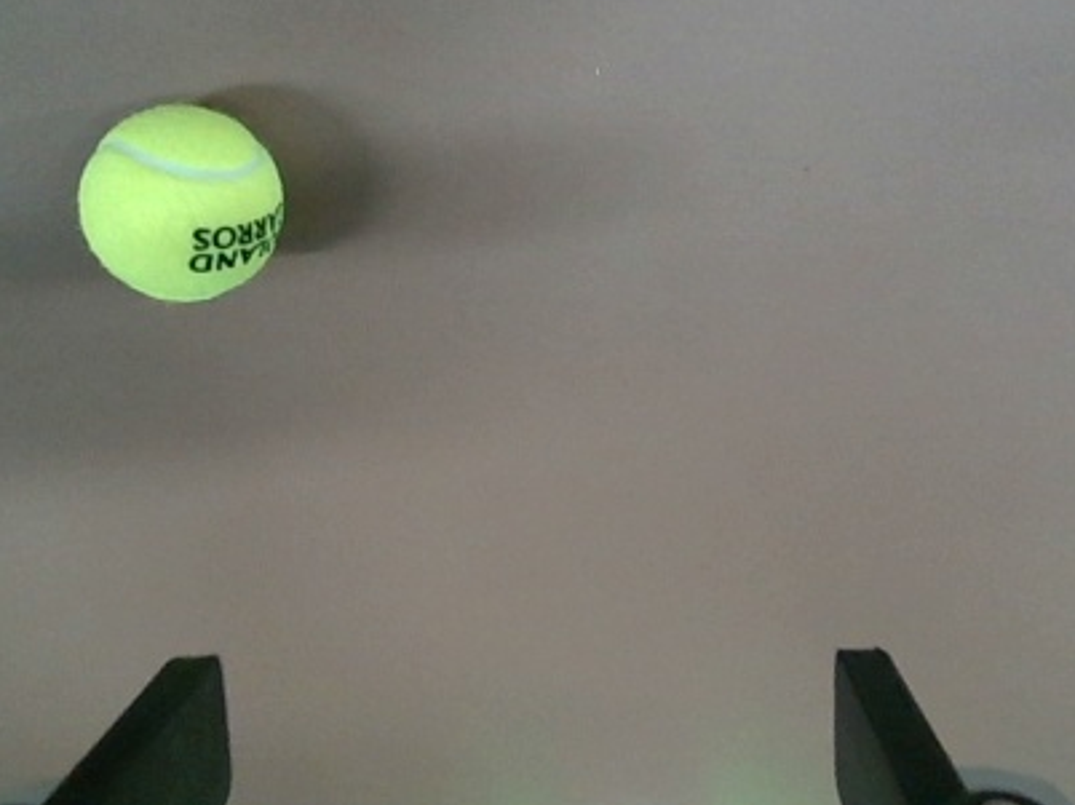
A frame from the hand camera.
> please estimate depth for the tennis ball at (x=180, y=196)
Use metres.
0.342
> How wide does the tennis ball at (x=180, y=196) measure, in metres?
0.066
